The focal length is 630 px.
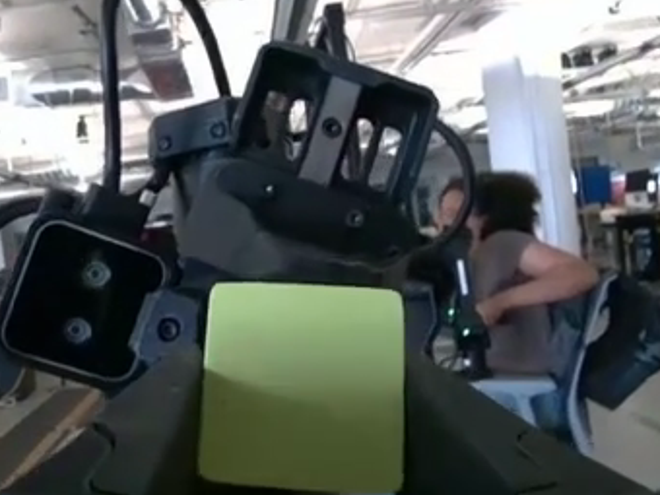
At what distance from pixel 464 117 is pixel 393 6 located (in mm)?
1163

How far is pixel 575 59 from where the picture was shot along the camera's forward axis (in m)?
5.96

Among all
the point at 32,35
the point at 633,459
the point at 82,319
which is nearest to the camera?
the point at 82,319

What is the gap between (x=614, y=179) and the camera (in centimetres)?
597.2

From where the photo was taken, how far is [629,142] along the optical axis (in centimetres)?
597.5

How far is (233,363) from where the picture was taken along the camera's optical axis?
0.09m

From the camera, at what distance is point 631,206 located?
5933 mm

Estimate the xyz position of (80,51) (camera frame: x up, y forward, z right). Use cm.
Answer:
(158.3, 486.6, -200.9)

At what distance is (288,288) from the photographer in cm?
10.0

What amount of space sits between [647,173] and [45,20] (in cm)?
513.0

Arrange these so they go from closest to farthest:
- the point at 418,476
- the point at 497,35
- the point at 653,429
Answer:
the point at 418,476
the point at 653,429
the point at 497,35

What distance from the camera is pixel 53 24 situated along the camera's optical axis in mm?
4397

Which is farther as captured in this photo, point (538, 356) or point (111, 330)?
point (538, 356)

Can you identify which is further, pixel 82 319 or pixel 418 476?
pixel 82 319

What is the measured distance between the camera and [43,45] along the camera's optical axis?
4652 millimetres

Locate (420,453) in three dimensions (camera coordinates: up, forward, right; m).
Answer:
(-0.027, 0.084, 0.012)

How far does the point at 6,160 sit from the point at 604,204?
5.56m

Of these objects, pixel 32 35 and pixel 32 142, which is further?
pixel 32 142

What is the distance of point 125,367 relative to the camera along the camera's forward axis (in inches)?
7.55

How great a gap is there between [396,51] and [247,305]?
590.6 cm

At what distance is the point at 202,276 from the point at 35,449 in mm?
4680

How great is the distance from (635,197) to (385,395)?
21.045ft

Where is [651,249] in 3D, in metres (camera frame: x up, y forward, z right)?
(-0.026, 5.934, 2.758)
